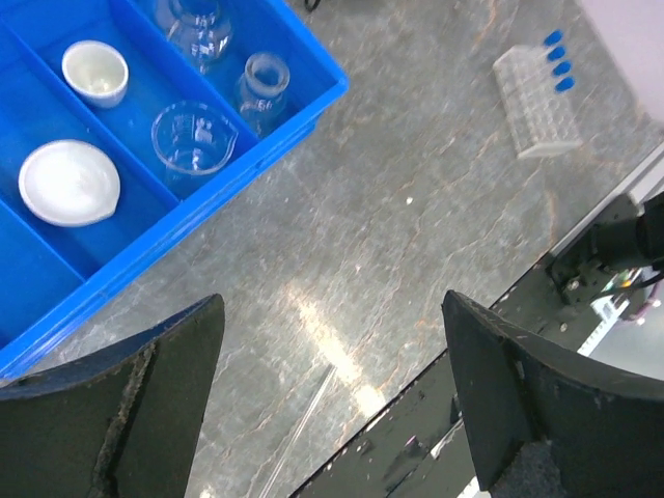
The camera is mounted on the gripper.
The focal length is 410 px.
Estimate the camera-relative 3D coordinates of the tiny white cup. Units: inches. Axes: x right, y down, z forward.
(-7.6, -5.7, 12.6)
